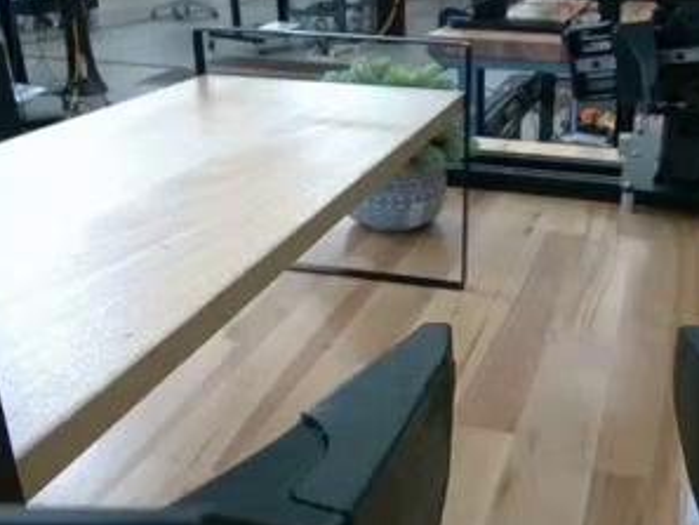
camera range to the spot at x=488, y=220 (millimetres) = 688
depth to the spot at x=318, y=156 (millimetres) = 384
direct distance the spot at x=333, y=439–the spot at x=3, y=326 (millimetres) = 196
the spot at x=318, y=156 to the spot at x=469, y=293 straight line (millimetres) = 216
